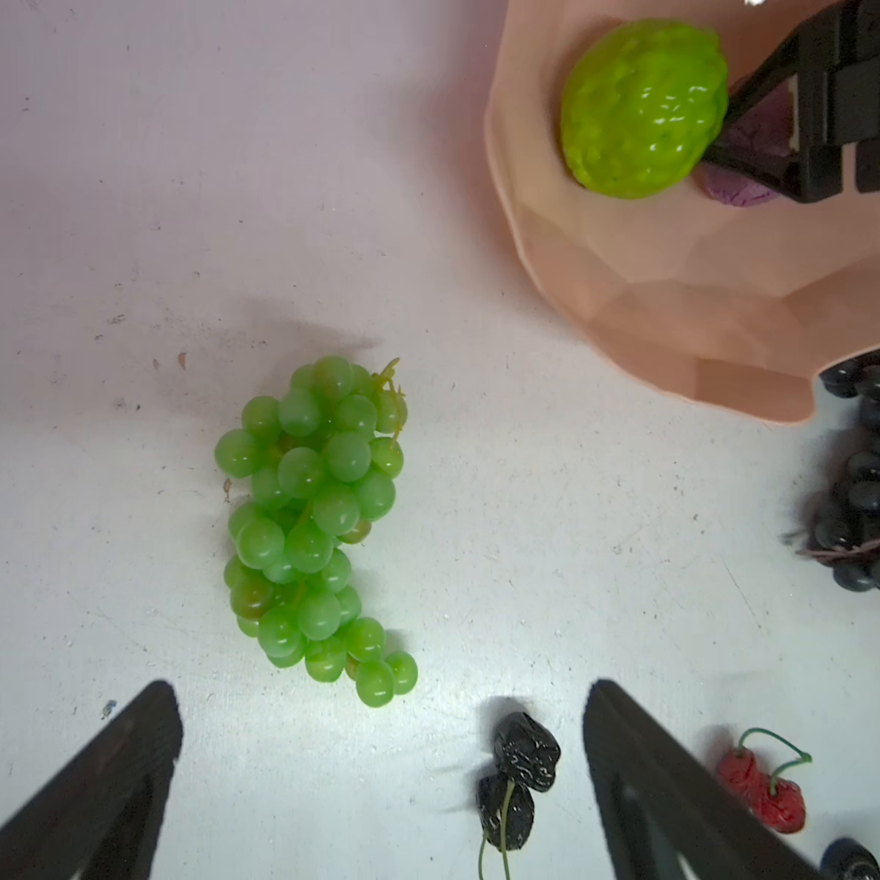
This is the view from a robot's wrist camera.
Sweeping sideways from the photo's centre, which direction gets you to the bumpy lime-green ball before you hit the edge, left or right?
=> right
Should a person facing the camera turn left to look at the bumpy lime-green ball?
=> yes
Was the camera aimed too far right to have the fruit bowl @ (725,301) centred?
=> no
